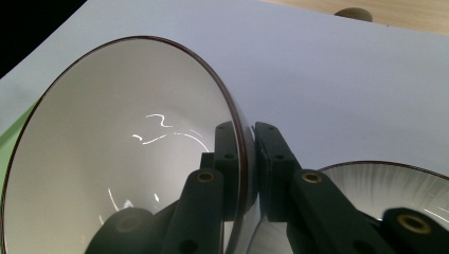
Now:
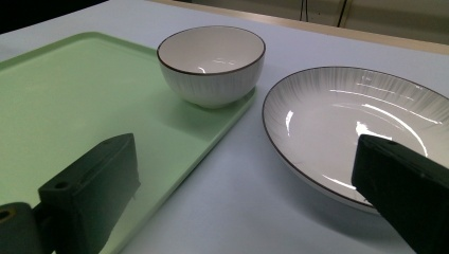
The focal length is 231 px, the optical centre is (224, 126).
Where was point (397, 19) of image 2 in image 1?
out of view
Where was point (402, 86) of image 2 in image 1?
out of view
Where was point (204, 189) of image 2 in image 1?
out of view
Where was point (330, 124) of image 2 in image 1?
out of view
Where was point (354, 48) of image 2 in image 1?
[433, 57]
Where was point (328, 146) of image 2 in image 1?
out of view
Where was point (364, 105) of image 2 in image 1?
hidden
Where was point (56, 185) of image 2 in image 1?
on the gripper
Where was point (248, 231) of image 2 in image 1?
out of view
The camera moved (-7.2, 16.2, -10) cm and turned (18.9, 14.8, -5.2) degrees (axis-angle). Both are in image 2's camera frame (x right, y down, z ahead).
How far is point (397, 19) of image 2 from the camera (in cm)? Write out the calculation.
Match in image 1: out of view, so can't triangulate
Depth by eye ≈ 117.1 cm
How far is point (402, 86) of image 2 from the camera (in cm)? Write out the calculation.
Match in image 1: out of view, so can't triangulate
Depth by eye ≈ 24.7 cm
